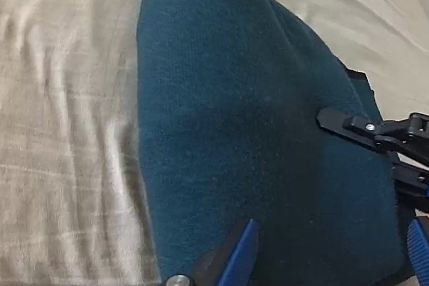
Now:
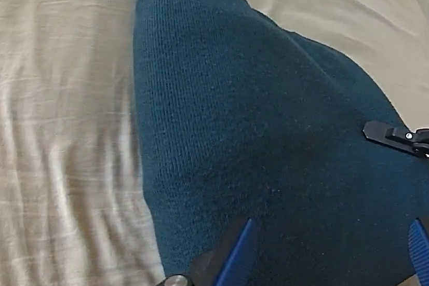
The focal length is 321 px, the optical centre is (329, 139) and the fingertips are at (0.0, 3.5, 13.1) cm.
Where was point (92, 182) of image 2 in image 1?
[136, 162]
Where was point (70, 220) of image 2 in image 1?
[125, 198]
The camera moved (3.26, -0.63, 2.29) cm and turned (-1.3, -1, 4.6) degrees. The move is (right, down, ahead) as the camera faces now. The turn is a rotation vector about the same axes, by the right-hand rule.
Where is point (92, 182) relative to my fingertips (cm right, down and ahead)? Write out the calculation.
Match in image 1: (136, 162)
Lens distortion: too large to triangulate
Estimated depth ≈ 14.6 cm
Right of the camera ≈ -13.6 cm
Down from the camera ≈ 2.5 cm
From the fingertips = (right, down, depth) - fingertips = (-13.6, 2.5, 14.6) - (0.0, 3.5, 13.1) = (-13.6, -1.0, 1.5) cm
Between the fingers? no
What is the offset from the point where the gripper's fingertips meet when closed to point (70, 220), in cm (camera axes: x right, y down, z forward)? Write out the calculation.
Match in image 1: (125, 198)
Lens distortion: too large to triangulate
Estimated depth ≈ 12.3 cm
Right of the camera ≈ -13.6 cm
Down from the camera ≈ 4.3 cm
From the fingertips = (right, down, depth) - fingertips = (-13.6, 4.3, 12.3) - (0.0, 3.5, 13.1) = (-13.6, 0.8, -0.8) cm
Between the fingers? no
